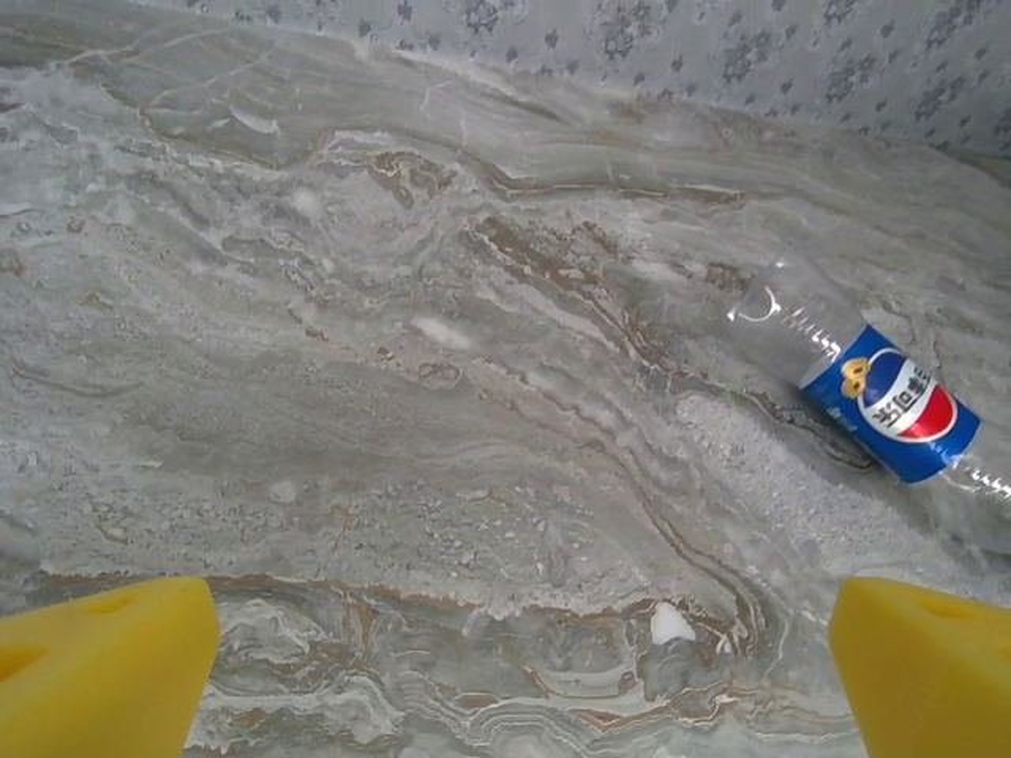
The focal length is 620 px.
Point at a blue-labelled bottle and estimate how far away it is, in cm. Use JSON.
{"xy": [795, 322], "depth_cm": 34.7}
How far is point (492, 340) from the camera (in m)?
0.333
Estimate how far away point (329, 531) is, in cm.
25.7
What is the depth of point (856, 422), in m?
0.337
